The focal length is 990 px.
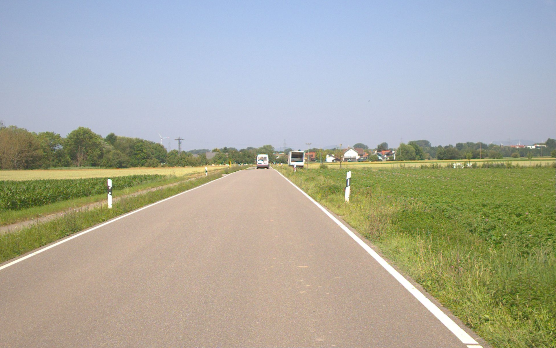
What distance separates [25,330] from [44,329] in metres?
0.20

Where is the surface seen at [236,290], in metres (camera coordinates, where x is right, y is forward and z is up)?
(-0.45, 11.10, -1.34)

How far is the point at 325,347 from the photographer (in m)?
7.87

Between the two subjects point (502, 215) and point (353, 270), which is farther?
point (502, 215)

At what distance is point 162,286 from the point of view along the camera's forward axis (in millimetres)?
11622

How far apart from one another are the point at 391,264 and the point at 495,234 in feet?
17.2

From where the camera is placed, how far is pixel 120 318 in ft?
31.0

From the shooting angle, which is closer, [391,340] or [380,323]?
[391,340]

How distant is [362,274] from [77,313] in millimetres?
4235

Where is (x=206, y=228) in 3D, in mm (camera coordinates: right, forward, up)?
(-1459, 20827, -1206)

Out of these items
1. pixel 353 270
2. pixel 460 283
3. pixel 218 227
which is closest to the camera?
pixel 460 283

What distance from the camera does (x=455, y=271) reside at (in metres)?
11.6

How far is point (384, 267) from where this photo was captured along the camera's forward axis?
1341 cm

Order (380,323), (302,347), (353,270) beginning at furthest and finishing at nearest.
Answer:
(353,270) > (380,323) > (302,347)

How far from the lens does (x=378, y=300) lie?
10.4 m

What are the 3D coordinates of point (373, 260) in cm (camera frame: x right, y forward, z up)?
(140, 1434, -129)

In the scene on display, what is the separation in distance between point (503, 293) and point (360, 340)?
188 cm

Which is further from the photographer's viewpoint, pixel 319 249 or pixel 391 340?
pixel 319 249

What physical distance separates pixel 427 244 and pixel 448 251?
39 cm

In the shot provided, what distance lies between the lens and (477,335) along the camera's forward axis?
8548mm

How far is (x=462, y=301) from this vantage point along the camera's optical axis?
10035mm

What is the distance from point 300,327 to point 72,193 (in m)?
38.0

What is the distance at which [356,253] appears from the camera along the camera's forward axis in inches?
599
